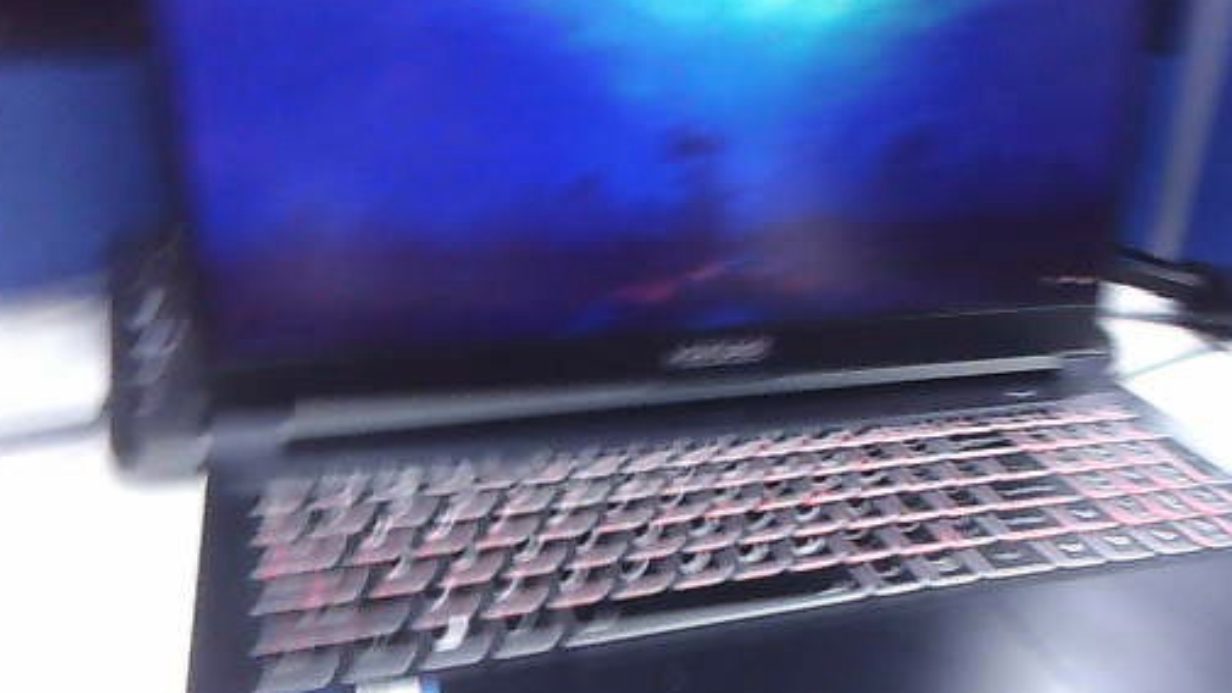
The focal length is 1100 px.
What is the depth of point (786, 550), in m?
0.340
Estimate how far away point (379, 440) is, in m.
0.386
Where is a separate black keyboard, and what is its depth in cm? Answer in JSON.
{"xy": [452, 564], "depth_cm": 31.9}
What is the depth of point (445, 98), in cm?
35.7
